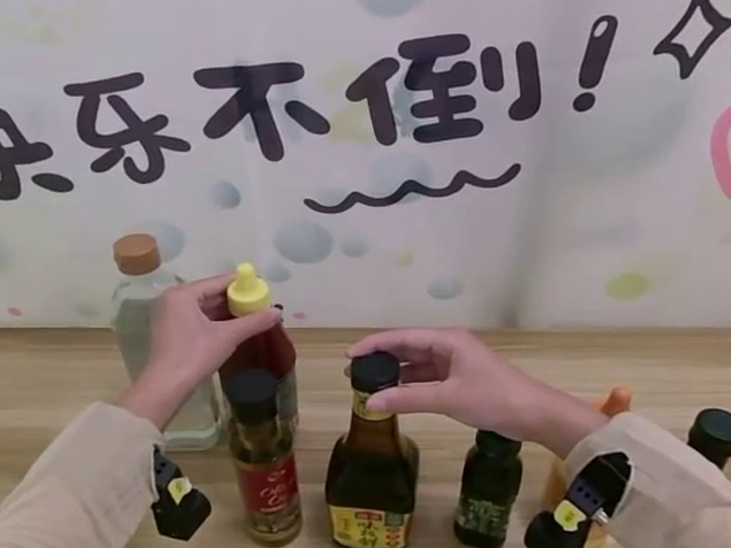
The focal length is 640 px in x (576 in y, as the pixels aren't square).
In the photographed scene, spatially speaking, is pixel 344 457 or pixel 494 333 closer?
pixel 344 457

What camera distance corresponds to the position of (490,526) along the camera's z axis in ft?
1.62

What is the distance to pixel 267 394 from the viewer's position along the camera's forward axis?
410 mm

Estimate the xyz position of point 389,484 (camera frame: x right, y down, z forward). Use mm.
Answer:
(16, 164, 456)

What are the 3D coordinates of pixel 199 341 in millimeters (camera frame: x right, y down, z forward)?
(-110, 49, 425)

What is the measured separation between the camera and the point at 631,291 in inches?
28.30

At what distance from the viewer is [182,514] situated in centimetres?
39.5

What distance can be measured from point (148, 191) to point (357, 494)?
1.176 ft

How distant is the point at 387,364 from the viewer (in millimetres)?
416

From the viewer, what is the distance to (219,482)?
0.58 metres

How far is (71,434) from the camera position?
1.123ft

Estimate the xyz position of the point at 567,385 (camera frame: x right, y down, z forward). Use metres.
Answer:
(0.222, 0.136, 0.716)

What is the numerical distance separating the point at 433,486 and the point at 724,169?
0.43 m

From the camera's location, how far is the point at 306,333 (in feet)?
2.55

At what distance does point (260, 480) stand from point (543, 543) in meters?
0.20

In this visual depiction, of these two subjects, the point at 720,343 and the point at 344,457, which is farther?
the point at 720,343

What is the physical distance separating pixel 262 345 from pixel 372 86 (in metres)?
0.25

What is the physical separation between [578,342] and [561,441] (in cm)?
39.3

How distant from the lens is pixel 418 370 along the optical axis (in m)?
0.45

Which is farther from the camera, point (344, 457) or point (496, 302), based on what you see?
point (496, 302)

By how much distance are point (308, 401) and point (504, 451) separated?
354 mm
